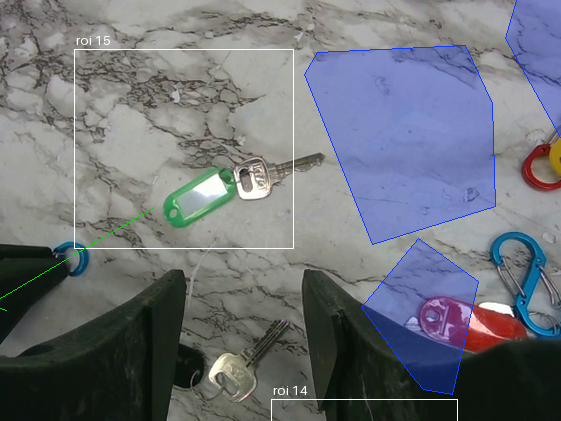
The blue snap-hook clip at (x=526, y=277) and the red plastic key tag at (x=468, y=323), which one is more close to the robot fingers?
It's the red plastic key tag that's closer.
